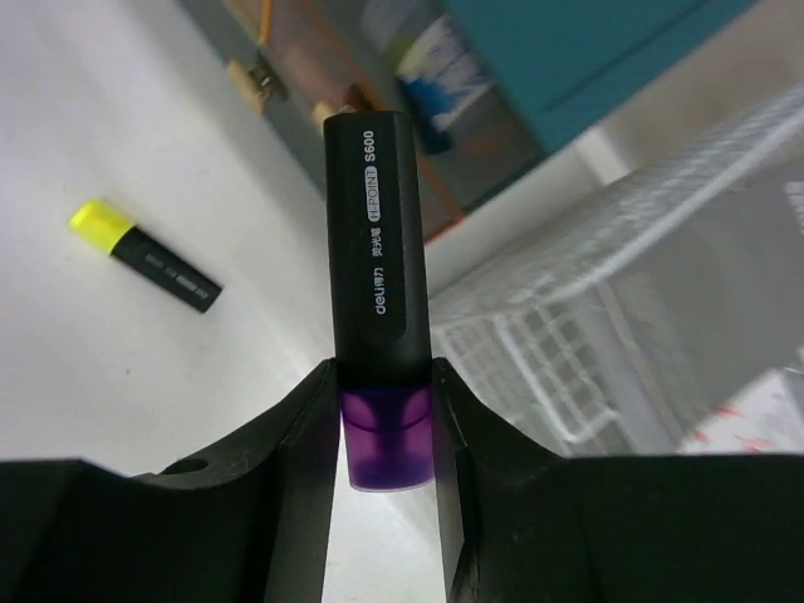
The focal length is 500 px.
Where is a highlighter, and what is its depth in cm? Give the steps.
Pixel: (383, 357)
Opposite edges: (367, 111), (392, 490)
Span in the image = sqrt((392 - 367)^2 + (490 - 111)^2) = 380 px
Actual span ≈ 10.2 cm
Depth = focal length * actual span / span in the image = 500 * 10.2 / 380 = 13.4 cm
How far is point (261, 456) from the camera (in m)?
0.08
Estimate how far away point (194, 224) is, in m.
0.36
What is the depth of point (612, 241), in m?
0.20
